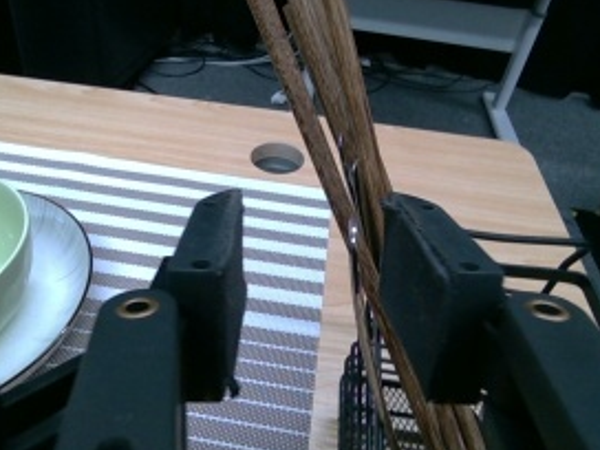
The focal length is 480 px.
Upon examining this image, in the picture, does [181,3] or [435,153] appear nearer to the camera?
[435,153]

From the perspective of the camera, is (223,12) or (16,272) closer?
(16,272)

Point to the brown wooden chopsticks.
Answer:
(331, 113)

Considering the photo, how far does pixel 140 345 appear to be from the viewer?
0.063 metres

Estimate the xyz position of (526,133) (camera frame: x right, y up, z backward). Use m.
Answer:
(0.831, 0.338, -1.801)

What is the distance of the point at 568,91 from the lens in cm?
202.7

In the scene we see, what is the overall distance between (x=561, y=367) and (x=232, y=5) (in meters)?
2.137

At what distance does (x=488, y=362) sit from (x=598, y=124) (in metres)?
2.193

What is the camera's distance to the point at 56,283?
300 millimetres

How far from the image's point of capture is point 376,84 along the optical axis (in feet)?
6.387

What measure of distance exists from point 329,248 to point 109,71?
1424mm

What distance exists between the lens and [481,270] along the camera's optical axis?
0.075 m

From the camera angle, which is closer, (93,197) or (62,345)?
(62,345)

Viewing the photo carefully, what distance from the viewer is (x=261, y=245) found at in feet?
1.177

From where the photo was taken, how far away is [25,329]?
27.8 cm

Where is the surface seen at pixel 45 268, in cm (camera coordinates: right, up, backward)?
(-17.1, -2.9, -31.1)

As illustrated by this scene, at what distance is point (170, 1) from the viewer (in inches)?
74.26

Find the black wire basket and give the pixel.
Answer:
[371, 404]

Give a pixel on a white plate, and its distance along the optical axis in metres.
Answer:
[58,283], 0.299 metres

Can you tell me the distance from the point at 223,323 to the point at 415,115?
71.48 inches
